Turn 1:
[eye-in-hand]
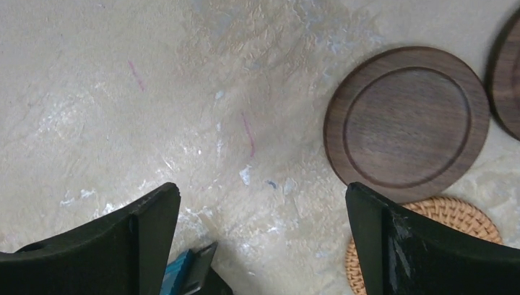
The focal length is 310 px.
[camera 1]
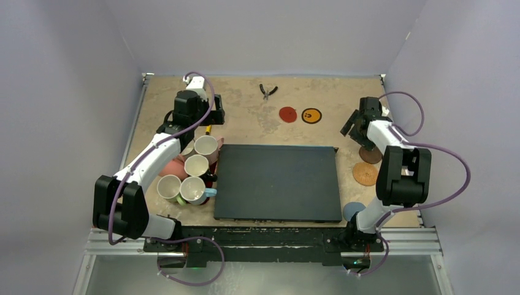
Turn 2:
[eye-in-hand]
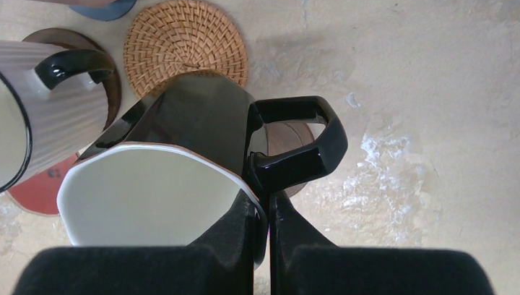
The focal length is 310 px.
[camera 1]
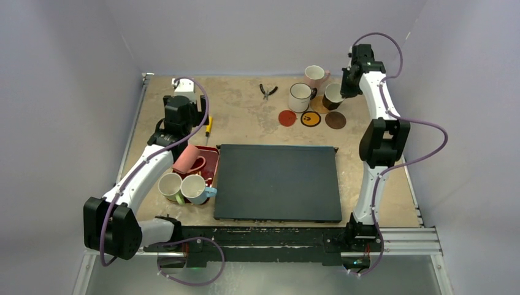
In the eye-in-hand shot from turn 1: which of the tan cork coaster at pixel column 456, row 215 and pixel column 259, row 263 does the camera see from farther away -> pixel column 259, row 263
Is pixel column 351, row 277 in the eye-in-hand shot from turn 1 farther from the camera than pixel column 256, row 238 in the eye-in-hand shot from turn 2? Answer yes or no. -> yes
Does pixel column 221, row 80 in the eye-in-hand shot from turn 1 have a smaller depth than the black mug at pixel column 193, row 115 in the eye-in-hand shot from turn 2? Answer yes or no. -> no
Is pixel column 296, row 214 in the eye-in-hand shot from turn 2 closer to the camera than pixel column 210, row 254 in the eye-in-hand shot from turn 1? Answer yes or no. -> yes
